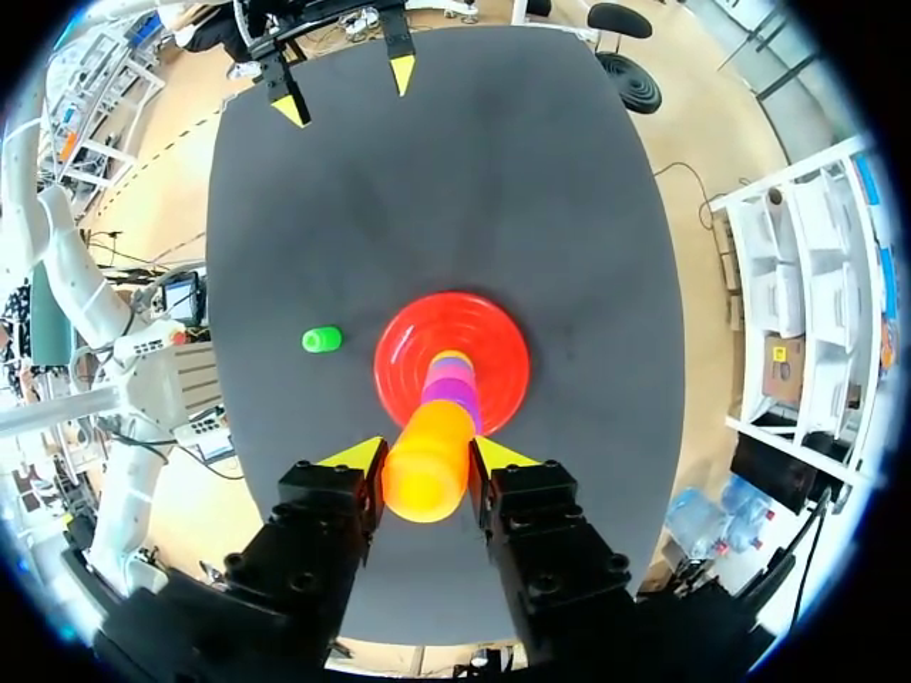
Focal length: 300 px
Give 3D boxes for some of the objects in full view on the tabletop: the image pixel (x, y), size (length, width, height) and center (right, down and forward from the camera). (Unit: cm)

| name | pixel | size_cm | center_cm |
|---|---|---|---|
| green plastic cup | [323, 339] | [2.8, 2.4, 5.3] | [-14.3, -0.2, 31.3] |

